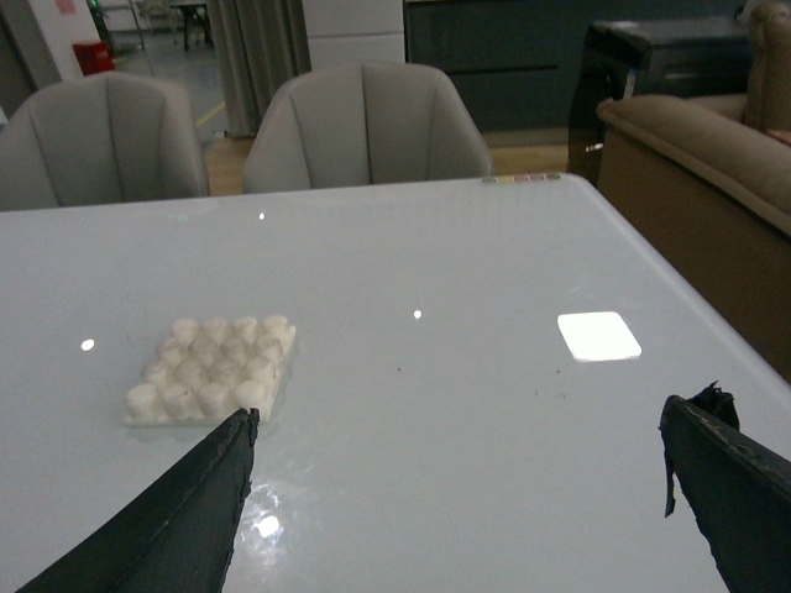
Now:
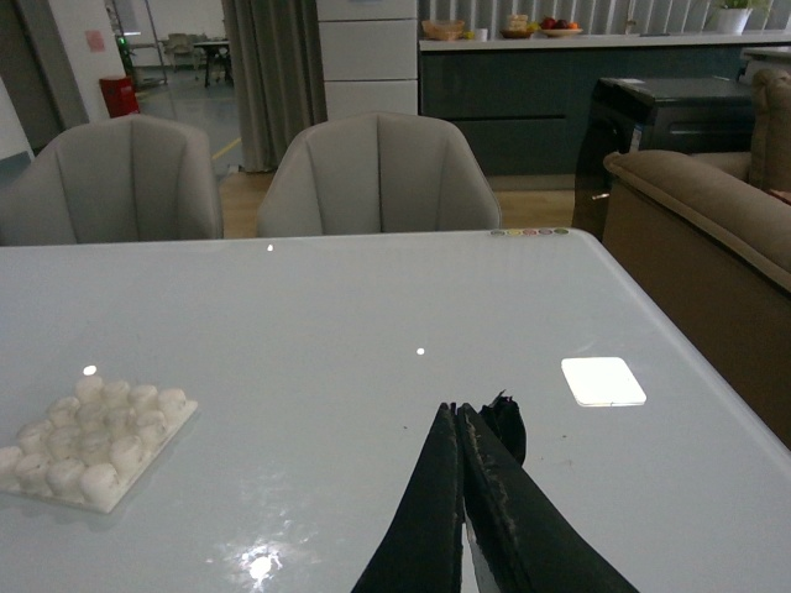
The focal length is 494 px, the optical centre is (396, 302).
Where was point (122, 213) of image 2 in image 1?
[105, 175]
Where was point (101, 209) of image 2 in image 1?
[83, 172]
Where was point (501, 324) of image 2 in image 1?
[494, 267]
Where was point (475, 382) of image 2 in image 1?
[469, 323]
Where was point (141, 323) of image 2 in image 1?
[129, 280]
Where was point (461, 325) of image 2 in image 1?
[454, 270]
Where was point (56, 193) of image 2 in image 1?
[34, 157]
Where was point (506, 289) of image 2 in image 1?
[498, 234]
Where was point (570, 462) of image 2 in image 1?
[565, 395]
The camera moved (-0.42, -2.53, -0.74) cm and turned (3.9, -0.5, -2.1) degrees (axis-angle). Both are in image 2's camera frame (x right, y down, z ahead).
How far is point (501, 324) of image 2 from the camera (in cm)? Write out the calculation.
Same point in image 1: (494, 267)
Lens distortion: small
Without the rotation = (494, 267) rotated by (-3.9, 0.5, 2.1) degrees = (499, 304)
Shift in y = 304 - 324 = -20 px
Pixels from centre = 304 - 302 = 2 px
Depth = (focal length × move down - pixels from centre × move ahead) / shift = (494 × (-2.53) - 2 × (-0.74)) / (-20) = (-1249.82 - (-1.48)) / (-20) = -1248.34 / (-20) = 62.4 cm
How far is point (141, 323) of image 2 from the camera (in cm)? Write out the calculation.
Same point in image 1: (129, 280)
Lens distortion: small
Without the rotation = (129, 280) rotated by (-3.9, 0.5, 2.1) degrees = (135, 304)
Shift in y = 304 - 323 = -19 px
Pixels from centre = 304 - 302 = 2 px
Depth = (focal length × move down - pixels from centre × move ahead) / shift = (494 × (-2.53) - 2 × (-0.74)) / (-19) = (-1249.82 - (-1.48)) / (-19) = -1248.34 / (-19) = 65.7 cm
